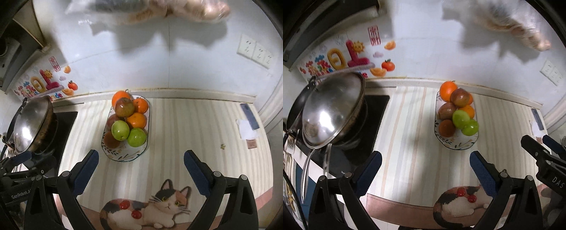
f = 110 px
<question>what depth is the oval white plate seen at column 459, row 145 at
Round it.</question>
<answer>Measured from the camera, the oval white plate seen at column 459, row 145 is 34 centimetres away.</answer>
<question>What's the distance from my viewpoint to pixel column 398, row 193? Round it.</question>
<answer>Pixel column 398, row 193 has a depth from the camera of 28 centimetres.</answer>
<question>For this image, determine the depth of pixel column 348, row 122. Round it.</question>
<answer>By my estimate, pixel column 348, row 122 is 24 centimetres from the camera.</answer>
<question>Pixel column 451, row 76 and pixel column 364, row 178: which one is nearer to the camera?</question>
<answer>Weighing pixel column 451, row 76 against pixel column 364, row 178 for camera distance, the nearer is pixel column 364, row 178.</answer>
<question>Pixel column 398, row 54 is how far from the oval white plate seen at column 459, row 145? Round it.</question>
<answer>The Euclidean distance from the oval white plate seen at column 459, row 145 to pixel column 398, row 54 measures 40 centimetres.</answer>
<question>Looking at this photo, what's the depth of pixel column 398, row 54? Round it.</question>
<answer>From the lens, pixel column 398, row 54 is about 35 centimetres away.</answer>
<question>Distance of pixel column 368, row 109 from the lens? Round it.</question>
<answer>The camera sees pixel column 368, row 109 at a depth of 42 centimetres.</answer>
